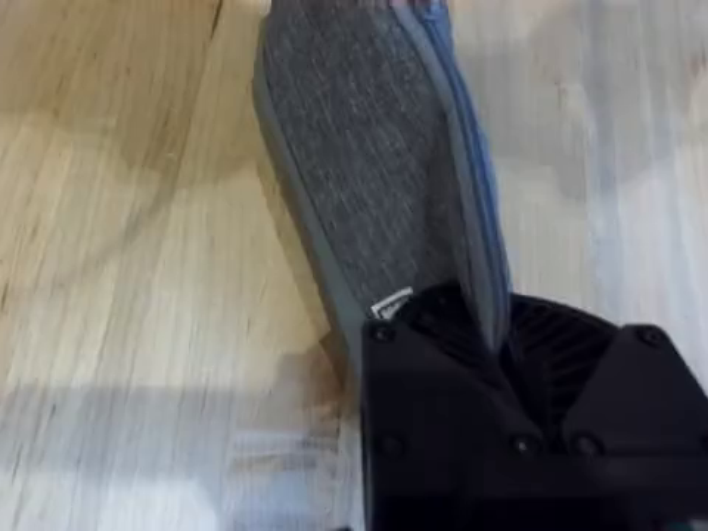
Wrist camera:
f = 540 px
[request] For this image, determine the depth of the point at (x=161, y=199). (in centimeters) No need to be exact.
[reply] 25 cm.
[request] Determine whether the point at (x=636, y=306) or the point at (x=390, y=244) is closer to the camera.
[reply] The point at (x=390, y=244).
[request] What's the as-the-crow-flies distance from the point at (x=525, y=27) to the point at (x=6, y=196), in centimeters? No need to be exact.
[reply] 32 cm.
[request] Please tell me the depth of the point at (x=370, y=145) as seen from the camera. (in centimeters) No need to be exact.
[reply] 21 cm.
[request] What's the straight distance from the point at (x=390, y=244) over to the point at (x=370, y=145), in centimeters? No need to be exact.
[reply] 4 cm.
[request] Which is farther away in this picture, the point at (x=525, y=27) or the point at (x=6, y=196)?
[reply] The point at (x=525, y=27).
